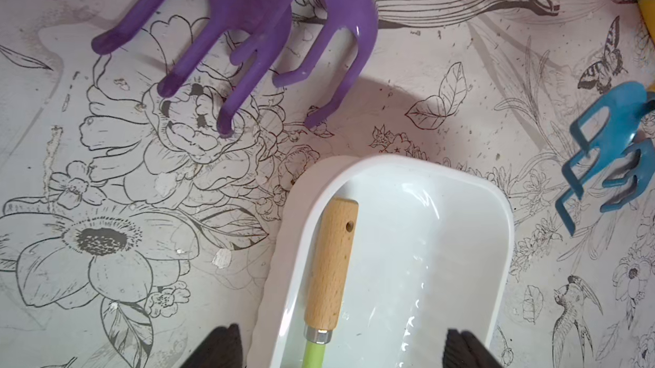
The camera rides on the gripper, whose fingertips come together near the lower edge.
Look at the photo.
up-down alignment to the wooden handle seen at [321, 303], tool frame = 99 mm down.
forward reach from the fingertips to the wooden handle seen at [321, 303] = 100 mm.
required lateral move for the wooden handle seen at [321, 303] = Left.
